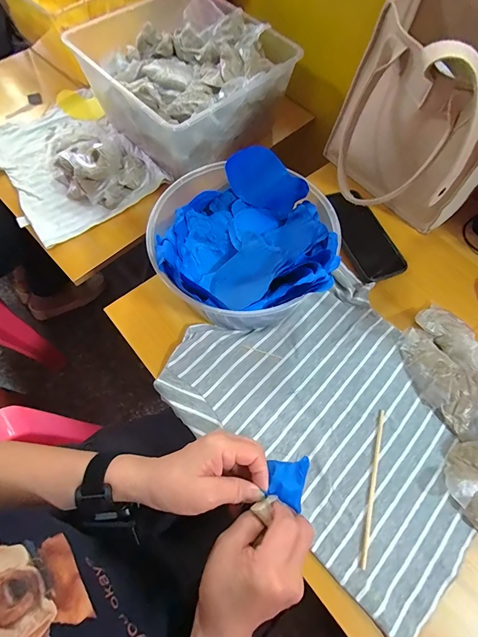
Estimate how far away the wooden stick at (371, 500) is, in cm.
37.2
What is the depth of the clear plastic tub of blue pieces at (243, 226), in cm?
42.7
